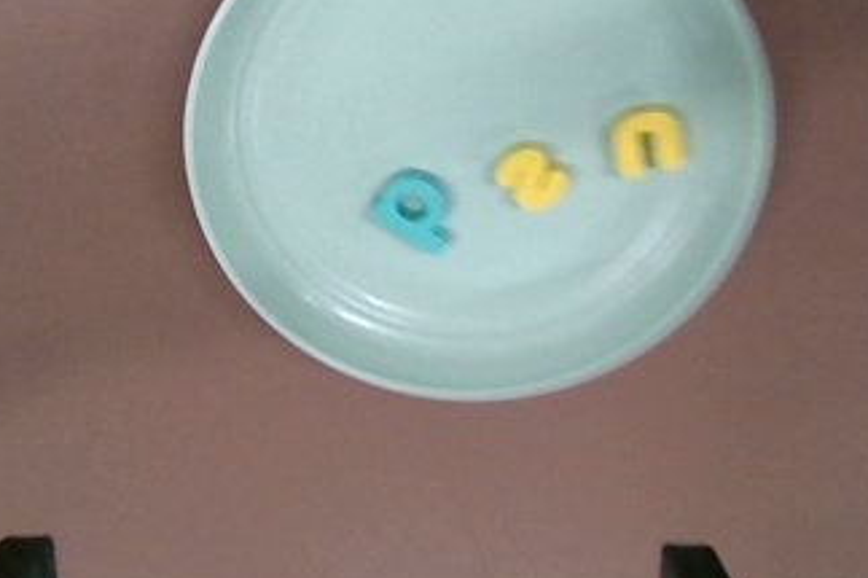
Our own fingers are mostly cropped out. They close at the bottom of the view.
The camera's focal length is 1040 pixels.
[request] How far apart sideways are the gripper tips and the green plate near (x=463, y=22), and in what direction?
(A) 2.2 cm right
(B) 2.2 cm left
[reply] A
